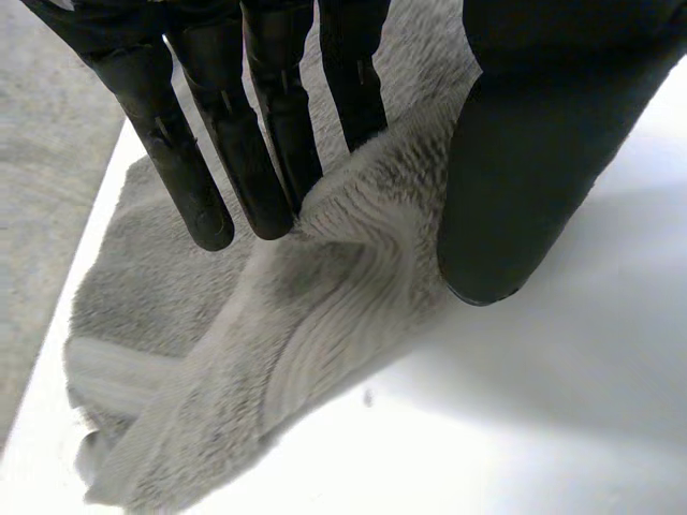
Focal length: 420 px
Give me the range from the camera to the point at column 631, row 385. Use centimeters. 11.0 centimeters
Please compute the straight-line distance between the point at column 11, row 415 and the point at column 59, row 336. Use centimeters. 13.2 centimeters
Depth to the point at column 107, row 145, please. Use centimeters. 66.3 centimeters
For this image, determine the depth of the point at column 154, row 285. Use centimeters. 27.1 centimeters
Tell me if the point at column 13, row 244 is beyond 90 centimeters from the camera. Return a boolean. false
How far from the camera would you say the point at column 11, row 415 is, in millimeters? 529 millimeters
